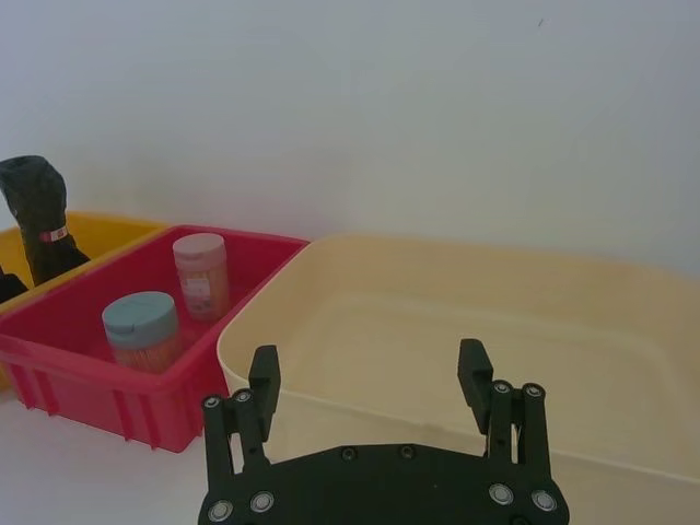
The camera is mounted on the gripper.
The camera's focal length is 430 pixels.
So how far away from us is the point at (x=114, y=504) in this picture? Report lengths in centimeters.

27

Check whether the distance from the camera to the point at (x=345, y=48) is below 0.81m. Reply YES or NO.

YES

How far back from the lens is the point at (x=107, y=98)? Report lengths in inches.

19

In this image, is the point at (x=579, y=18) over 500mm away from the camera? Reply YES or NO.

NO

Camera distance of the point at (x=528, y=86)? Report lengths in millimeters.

372

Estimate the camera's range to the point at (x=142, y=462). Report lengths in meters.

0.30

